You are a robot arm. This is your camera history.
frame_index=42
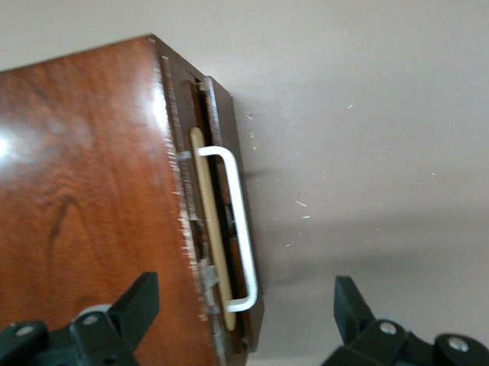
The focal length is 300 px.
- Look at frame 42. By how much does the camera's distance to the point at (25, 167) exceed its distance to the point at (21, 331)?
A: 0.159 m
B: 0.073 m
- A: 0.159 m
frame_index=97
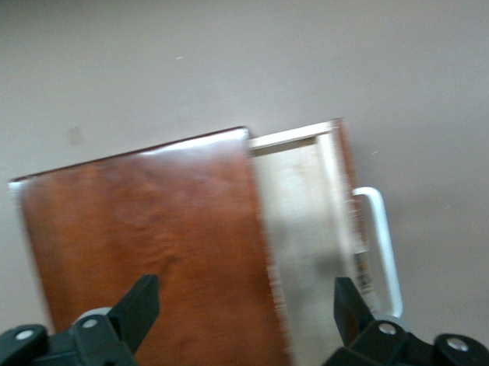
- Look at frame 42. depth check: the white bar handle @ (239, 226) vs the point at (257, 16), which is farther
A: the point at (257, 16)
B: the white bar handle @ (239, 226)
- A: the point at (257, 16)
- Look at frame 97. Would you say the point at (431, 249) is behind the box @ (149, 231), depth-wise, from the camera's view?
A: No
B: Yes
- B: Yes
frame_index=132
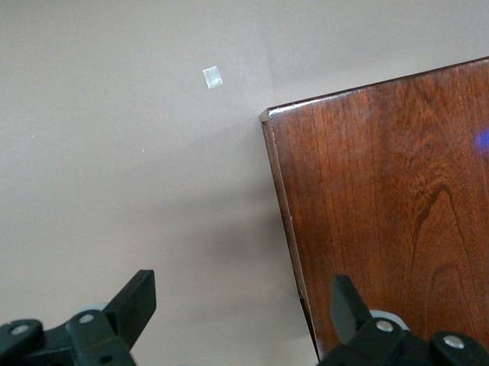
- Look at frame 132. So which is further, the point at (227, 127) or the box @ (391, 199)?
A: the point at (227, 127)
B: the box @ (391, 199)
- A: the point at (227, 127)
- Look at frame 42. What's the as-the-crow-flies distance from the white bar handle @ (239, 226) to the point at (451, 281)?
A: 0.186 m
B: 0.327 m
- B: 0.327 m
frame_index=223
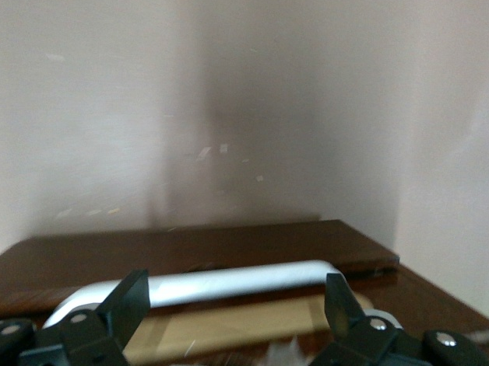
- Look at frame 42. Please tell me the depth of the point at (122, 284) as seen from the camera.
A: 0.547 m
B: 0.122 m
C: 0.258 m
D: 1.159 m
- C: 0.258 m
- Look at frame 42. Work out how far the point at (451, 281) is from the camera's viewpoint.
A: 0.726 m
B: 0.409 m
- B: 0.409 m
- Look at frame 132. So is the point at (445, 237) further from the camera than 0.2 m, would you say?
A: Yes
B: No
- A: Yes
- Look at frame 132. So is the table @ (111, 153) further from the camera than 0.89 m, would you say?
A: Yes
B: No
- B: No
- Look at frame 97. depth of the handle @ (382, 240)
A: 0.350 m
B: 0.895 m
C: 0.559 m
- A: 0.350 m
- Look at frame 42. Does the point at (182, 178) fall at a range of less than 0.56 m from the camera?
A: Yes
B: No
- A: Yes
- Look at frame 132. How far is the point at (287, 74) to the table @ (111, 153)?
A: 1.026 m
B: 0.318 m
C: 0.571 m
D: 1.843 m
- B: 0.318 m
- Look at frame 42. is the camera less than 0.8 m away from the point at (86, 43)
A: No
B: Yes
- B: Yes
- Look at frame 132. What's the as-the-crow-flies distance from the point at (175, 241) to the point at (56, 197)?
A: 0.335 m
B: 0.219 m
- B: 0.219 m
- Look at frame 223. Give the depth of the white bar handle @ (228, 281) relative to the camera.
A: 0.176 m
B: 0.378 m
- A: 0.176 m
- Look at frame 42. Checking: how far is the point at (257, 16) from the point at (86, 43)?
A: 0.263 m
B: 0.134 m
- A: 0.263 m
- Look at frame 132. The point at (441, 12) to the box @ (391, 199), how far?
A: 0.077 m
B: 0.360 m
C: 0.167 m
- B: 0.360 m
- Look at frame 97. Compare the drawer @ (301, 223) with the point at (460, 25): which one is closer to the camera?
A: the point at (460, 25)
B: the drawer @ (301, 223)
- B: the drawer @ (301, 223)
